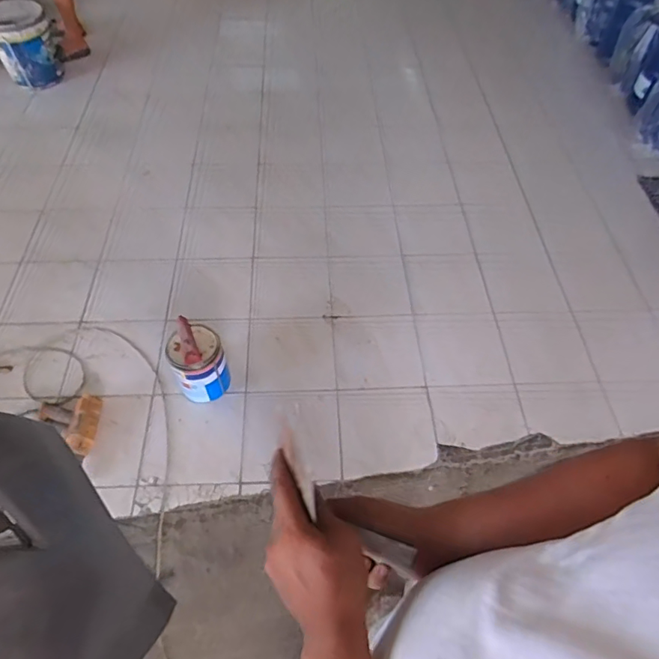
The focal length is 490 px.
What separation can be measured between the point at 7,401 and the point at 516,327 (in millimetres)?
1848

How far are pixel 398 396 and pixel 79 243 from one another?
1.57 meters

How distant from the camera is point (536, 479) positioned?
1.470ft

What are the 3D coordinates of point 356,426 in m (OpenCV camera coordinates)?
(0.088, 0.310, 1.584)

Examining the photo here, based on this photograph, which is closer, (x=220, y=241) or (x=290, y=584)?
(x=290, y=584)

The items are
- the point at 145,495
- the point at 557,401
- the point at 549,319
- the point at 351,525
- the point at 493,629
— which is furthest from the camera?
the point at 549,319

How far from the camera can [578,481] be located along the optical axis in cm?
42.5

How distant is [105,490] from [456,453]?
1086 millimetres

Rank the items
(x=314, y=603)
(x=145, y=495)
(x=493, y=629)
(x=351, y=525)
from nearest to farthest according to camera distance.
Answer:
(x=493, y=629) → (x=314, y=603) → (x=351, y=525) → (x=145, y=495)

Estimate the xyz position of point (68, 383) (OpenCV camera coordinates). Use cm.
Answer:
(-90.0, 18.7, 170.7)

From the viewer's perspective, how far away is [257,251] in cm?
212.1

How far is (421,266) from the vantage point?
81.44 inches

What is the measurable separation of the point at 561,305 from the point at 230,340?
4.345ft

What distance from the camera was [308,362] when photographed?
180.0 centimetres

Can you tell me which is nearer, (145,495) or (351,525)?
(351,525)

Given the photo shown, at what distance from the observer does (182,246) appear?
2.05 m

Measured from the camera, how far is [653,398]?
175.3 centimetres

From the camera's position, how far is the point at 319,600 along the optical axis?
0.38 m

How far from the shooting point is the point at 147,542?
4.602 ft

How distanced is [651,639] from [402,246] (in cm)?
197.4

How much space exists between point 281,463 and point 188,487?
1.19 m

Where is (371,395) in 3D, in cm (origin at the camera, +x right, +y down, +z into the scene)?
(14.0, 22.4, 167.2)

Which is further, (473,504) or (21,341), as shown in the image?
(21,341)
